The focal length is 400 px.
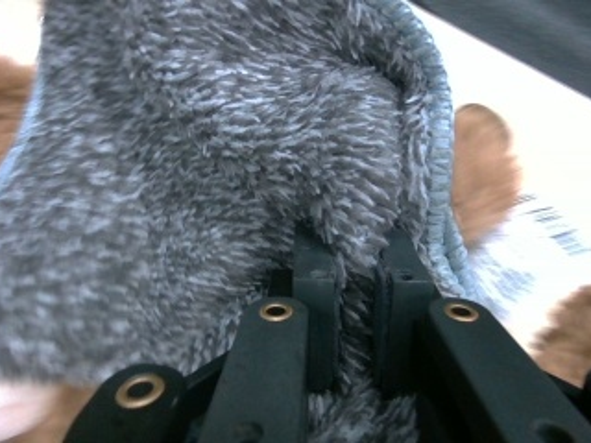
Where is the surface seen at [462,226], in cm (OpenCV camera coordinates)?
(10.6, 0.3, 25.0)

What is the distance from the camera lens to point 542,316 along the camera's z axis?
0.236 meters

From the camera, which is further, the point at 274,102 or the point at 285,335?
the point at 274,102

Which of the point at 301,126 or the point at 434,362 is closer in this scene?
the point at 434,362

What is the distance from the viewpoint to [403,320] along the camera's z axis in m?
0.076

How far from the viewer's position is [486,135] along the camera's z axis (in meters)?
0.280

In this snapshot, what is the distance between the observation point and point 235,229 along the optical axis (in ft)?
0.397

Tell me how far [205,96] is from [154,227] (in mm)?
51

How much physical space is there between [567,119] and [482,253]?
148 millimetres

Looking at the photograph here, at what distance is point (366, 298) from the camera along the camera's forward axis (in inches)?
3.43

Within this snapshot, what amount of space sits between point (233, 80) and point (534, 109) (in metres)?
0.276

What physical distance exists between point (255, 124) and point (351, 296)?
51 millimetres

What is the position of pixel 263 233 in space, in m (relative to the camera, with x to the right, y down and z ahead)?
(-0.009, 0.003, 0.113)

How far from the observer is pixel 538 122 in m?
0.294

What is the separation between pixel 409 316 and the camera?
0.250ft

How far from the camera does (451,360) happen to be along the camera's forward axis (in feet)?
0.198

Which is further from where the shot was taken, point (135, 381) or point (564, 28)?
point (564, 28)
